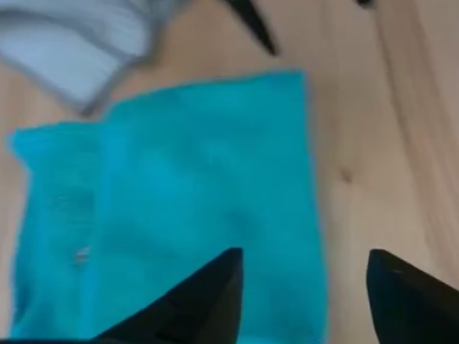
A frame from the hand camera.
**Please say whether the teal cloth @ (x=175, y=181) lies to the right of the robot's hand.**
Nope.

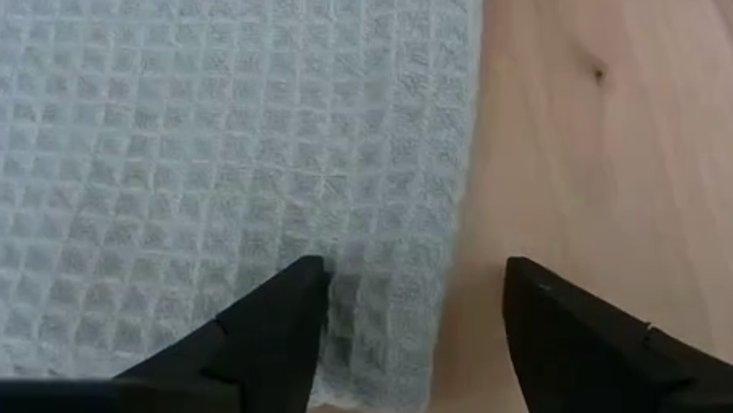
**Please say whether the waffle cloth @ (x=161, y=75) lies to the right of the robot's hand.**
Nope.

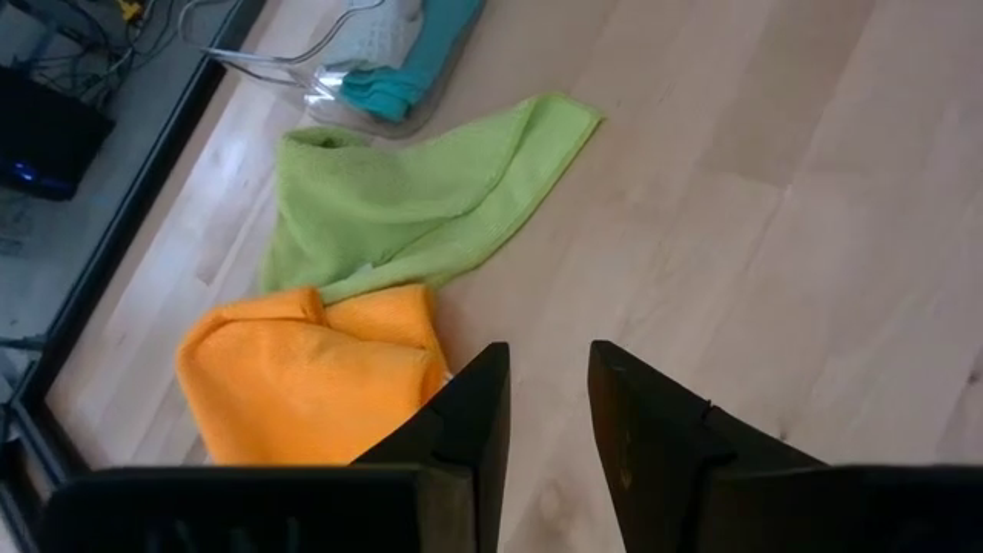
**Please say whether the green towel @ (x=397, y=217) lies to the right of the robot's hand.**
Nope.

